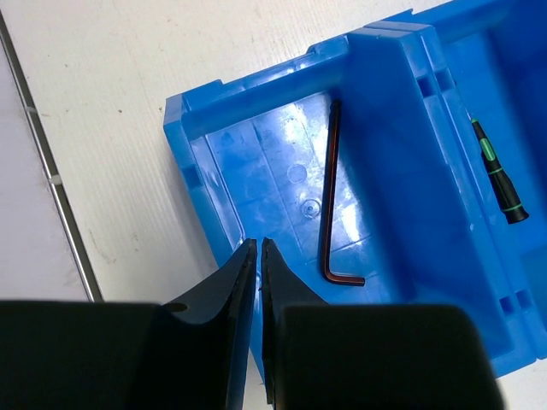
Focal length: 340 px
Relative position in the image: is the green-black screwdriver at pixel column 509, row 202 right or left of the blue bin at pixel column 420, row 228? Right.
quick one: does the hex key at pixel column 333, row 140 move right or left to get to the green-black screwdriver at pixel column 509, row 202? Right.
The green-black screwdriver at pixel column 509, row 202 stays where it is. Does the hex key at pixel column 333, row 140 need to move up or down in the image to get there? Down.
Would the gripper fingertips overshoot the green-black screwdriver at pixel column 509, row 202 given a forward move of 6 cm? No.
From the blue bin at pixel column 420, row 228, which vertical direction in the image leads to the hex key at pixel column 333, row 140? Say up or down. Up.
